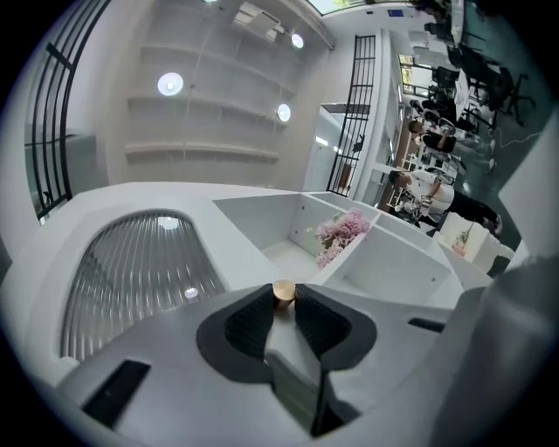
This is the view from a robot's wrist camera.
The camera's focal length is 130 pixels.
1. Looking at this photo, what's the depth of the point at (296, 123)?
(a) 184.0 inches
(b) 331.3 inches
a
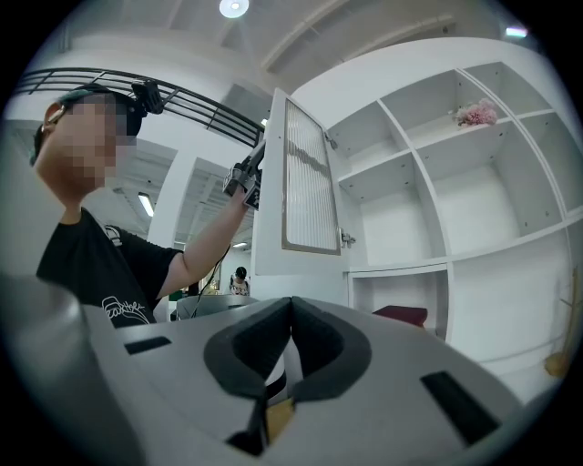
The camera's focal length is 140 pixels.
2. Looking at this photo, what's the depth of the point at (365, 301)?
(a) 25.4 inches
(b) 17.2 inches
b
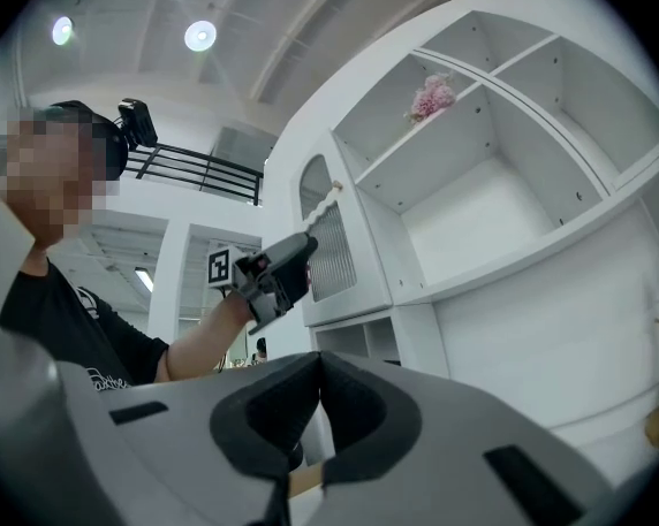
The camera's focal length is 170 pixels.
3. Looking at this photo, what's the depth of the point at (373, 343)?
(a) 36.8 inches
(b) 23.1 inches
b
